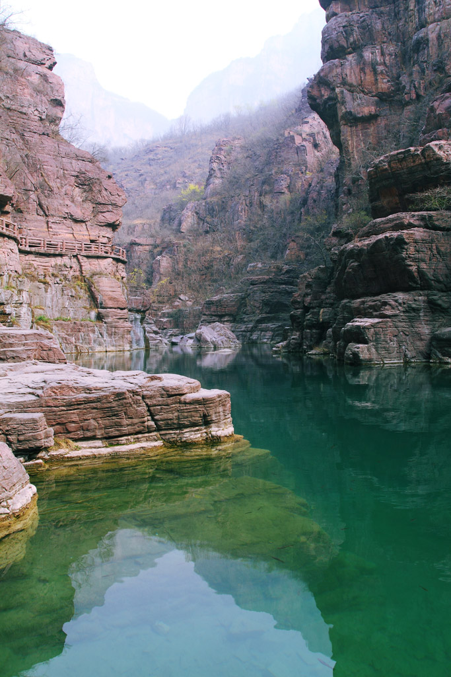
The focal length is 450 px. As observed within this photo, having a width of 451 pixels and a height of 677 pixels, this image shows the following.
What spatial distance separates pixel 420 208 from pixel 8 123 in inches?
1049

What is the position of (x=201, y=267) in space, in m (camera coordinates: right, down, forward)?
(-3.50, -10.16, 63.91)

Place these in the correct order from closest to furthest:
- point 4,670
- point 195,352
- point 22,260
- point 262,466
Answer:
point 4,670 < point 262,466 < point 22,260 < point 195,352

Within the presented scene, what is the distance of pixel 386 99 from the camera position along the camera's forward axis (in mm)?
31375

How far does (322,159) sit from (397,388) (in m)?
54.2

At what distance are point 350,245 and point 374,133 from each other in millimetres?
14700

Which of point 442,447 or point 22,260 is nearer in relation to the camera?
point 442,447

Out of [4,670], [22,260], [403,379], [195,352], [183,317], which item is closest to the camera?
[4,670]

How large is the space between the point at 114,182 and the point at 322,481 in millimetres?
32618

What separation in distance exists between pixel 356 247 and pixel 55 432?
17855mm

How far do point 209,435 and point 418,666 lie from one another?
15.9 feet

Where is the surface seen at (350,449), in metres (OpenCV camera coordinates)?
(1.95, 1.73, 6.94)

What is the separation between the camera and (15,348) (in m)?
10.2

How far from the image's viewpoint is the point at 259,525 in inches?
164

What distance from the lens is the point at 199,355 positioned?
101 feet

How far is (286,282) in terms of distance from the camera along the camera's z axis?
153 ft

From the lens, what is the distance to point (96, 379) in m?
7.05

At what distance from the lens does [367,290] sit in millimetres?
21062

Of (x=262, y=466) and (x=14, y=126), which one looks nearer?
(x=262, y=466)

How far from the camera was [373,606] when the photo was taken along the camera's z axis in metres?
2.95

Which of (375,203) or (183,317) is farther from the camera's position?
(183,317)

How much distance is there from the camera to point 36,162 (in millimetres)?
30391

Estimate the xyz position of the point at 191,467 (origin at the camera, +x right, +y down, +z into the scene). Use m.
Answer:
(-0.45, 1.73, 6.00)
